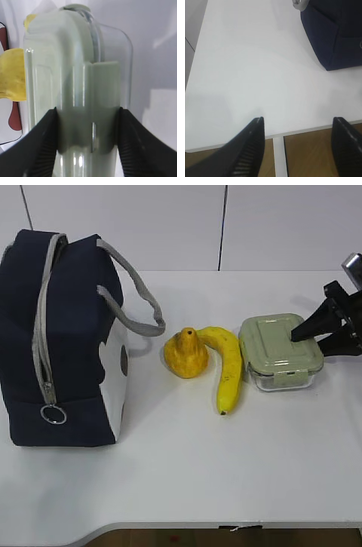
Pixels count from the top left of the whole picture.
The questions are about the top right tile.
### By how much, and which way, is the bag at <349, 36> off to the side of the gripper? (Unit: centimetres)
right: 11.1

### What's the camera depth reading for the bag at <349, 36>? (Unit: centimetres)
38.0

### Which direction, up or down in its own view, must the hand go to point right at the bag at <349, 36>?
up

